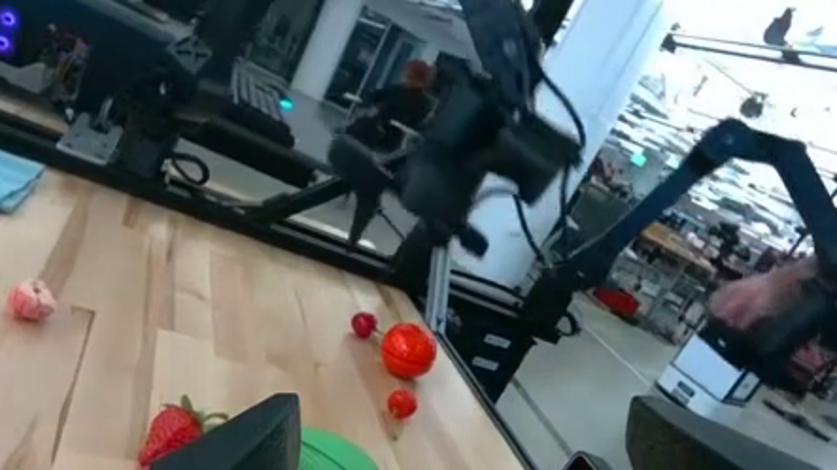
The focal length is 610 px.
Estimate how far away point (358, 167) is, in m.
0.593
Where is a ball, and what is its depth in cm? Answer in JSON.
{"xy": [409, 344], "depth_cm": 59.3}
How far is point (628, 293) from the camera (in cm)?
448.4
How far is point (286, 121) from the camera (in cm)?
107.7
